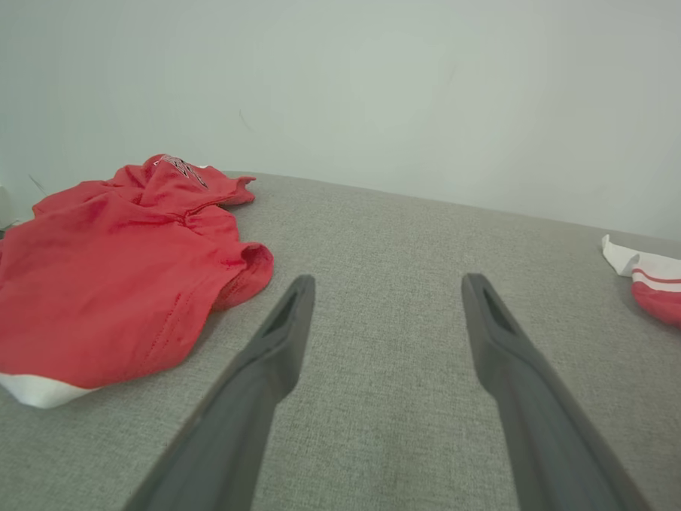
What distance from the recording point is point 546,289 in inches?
10.94

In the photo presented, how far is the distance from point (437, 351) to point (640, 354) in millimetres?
145

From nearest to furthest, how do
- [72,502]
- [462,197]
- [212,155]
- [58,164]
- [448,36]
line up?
[72,502]
[448,36]
[462,197]
[212,155]
[58,164]

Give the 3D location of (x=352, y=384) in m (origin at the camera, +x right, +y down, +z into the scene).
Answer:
(0.007, 0.075, 0.207)

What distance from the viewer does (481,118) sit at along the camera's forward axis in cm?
53.6

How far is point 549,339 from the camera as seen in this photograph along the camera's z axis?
0.233 metres

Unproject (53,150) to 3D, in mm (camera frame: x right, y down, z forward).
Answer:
(-548, -200, 744)

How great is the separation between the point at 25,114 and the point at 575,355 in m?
0.950

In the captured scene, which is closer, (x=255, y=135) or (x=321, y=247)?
(x=321, y=247)

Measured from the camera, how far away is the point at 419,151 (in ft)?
1.910

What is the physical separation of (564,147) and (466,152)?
0.149 meters

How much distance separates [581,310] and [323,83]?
48.6 centimetres

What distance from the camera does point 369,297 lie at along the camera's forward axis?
267 mm

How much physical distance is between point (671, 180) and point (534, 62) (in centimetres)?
29.0

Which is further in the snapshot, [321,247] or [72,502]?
[321,247]

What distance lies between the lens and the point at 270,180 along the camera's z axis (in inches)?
18.55

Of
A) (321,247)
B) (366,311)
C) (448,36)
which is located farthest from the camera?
(448,36)

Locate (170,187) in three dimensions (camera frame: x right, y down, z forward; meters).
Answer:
(-0.151, -0.061, 0.342)

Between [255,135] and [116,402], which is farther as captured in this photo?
[255,135]

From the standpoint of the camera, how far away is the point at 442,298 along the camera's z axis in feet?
0.871

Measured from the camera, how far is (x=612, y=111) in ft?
1.588

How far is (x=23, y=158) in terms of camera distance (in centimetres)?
77.1

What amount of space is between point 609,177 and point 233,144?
0.622 meters
